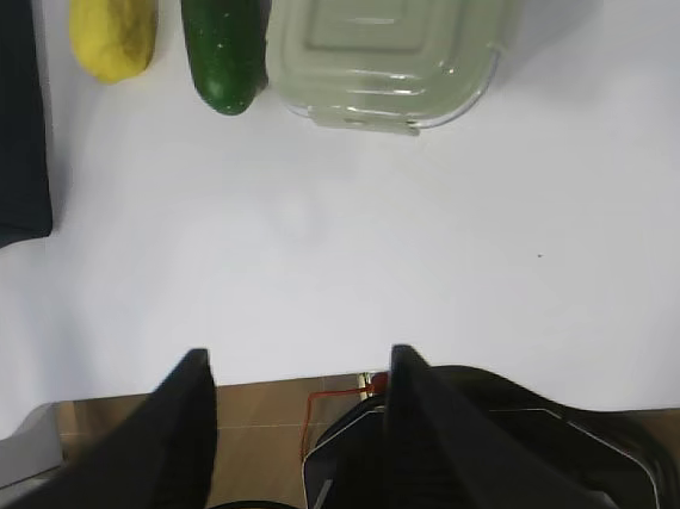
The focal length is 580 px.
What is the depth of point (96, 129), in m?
0.41
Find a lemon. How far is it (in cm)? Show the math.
Pixel: (112, 38)
Edge pixels: (70, 41), (155, 41)
Size in pixels = 155 - 70 = 85 px
Real size ~ 5.0 cm
Distance = focal length * real size / size in pixels = 580 * 5.0 / 85 = 34.1 cm
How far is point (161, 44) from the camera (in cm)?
37.8
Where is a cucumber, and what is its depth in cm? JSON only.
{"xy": [223, 53], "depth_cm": 30.3}
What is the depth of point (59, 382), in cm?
43.1
